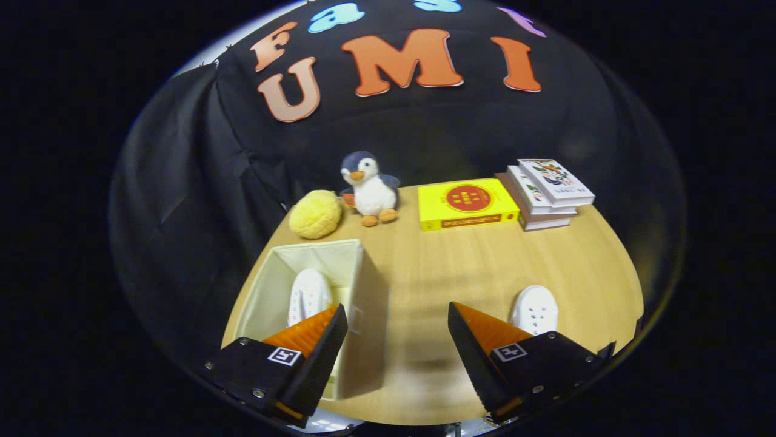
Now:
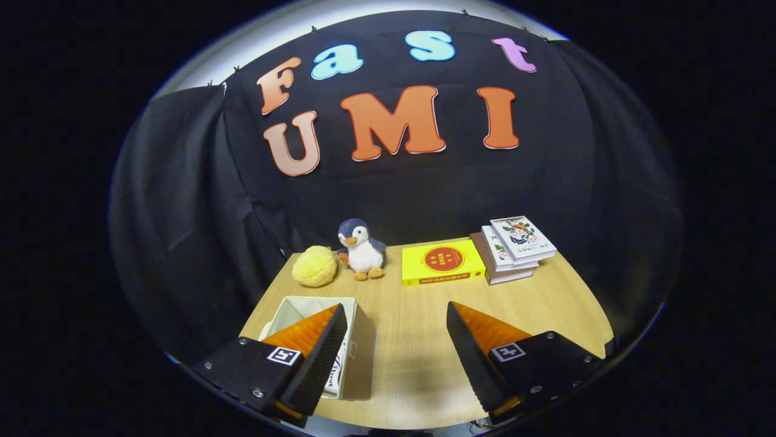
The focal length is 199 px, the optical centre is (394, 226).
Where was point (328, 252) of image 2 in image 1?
[330, 195]
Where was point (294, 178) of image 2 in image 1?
[293, 124]
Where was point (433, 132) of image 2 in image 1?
[448, 67]
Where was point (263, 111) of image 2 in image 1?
[257, 69]
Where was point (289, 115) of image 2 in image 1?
[285, 65]
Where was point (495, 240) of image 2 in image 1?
[525, 180]
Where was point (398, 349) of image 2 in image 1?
[418, 309]
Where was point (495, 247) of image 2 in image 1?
[527, 187]
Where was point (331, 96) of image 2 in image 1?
[331, 43]
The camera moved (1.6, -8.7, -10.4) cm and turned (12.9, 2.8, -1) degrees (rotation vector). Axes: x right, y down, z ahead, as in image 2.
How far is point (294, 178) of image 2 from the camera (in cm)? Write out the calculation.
Match in image 1: (293, 124)
Lens distortion: too large to triangulate
Estimated depth ≈ 84.8 cm
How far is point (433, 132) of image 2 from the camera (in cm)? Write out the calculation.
Match in image 1: (448, 67)
Lens distortion: too large to triangulate
Estimated depth ≈ 65.8 cm
